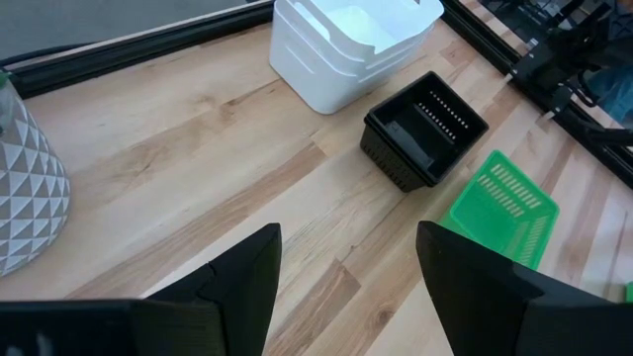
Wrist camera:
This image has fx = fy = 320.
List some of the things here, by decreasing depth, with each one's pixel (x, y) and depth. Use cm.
- black plastic basket: [416, 135]; 46.9 cm
- green plastic basket: [500, 209]; 46.2 cm
- white plastic bin: [332, 53]; 35.0 cm
- white textured pot: [35, 184]; 21.7 cm

